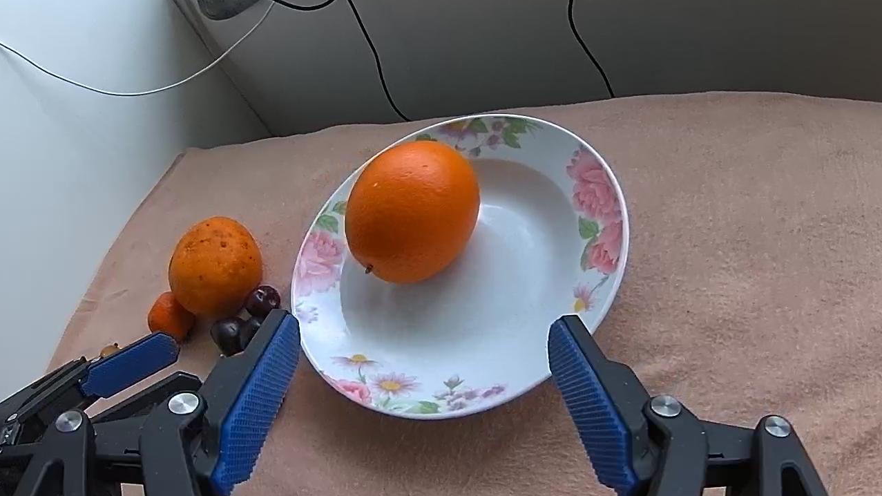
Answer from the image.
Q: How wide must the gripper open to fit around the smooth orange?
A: Looks like 0.06 m.
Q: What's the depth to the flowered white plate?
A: It's 0.18 m away.
